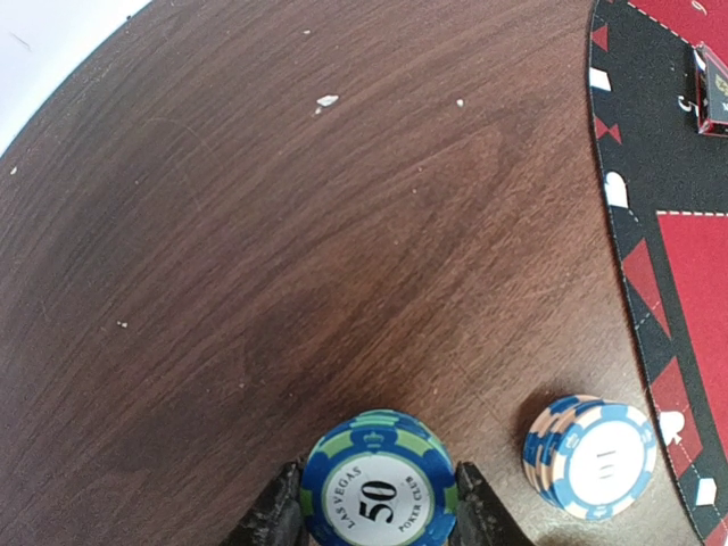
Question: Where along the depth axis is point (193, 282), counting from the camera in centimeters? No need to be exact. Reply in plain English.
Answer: Looks like 14 centimetres.

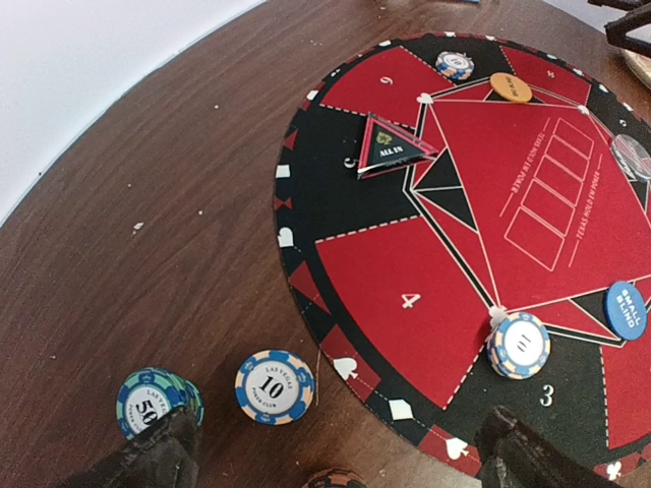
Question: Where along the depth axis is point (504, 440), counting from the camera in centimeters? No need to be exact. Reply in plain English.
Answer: Looks like 8 centimetres.

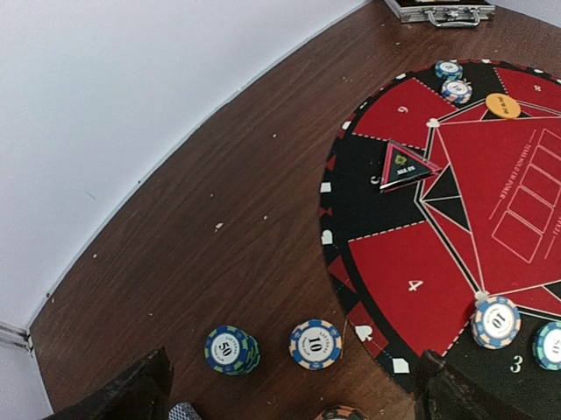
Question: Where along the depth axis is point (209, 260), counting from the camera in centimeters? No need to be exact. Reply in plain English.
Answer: Looks like 30 centimetres.

